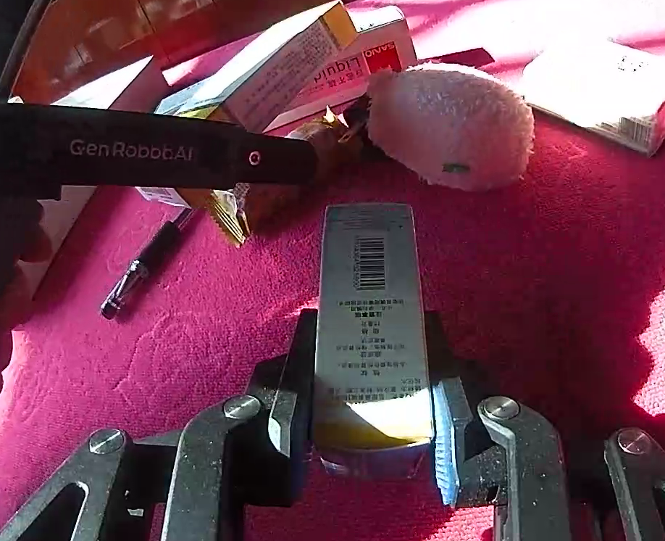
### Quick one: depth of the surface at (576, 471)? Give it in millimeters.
Roughly 65mm.

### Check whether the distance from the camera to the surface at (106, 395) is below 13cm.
No.

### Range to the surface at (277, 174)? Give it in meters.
Roughly 0.16m.

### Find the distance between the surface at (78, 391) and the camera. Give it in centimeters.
Roughly 19cm.

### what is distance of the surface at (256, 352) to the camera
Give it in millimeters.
Roughly 170mm.

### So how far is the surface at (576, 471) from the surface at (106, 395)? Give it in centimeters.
Roughly 19cm.

